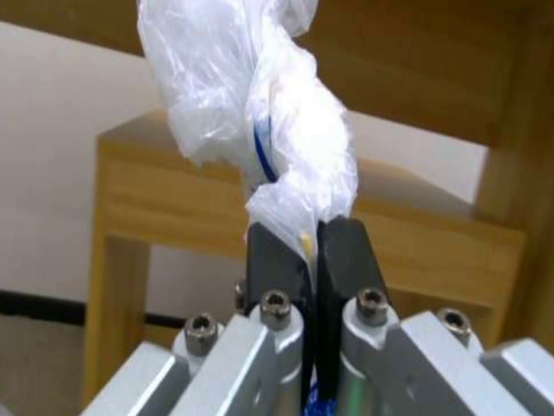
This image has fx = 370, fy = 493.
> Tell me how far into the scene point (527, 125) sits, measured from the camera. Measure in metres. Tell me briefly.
The camera is separated from point (527, 125) by 0.631 m.
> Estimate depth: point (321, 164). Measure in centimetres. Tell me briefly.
Point (321, 164) lies at roughly 12.4 cm from the camera.
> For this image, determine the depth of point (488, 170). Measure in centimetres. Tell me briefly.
From the lens, point (488, 170) is about 71.1 cm away.
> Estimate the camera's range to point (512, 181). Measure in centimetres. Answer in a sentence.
From where the picture was taken, point (512, 181) is about 65.0 cm away.
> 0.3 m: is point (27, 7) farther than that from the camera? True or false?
true
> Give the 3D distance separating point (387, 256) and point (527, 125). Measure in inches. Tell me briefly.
Point (387, 256) and point (527, 125) sit about 13.5 in from each other.
